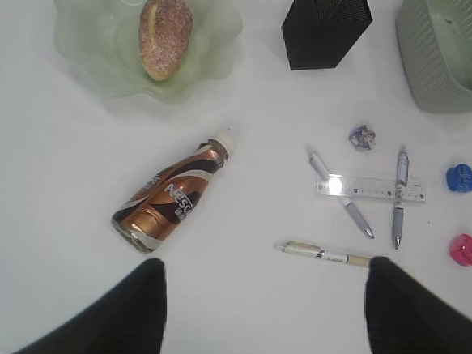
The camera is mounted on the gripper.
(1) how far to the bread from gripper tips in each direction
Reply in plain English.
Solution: The fingertips need to go 4.5 in to the left, 3.2 in up and 15.9 in forward.
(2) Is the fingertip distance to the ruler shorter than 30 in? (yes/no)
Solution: yes
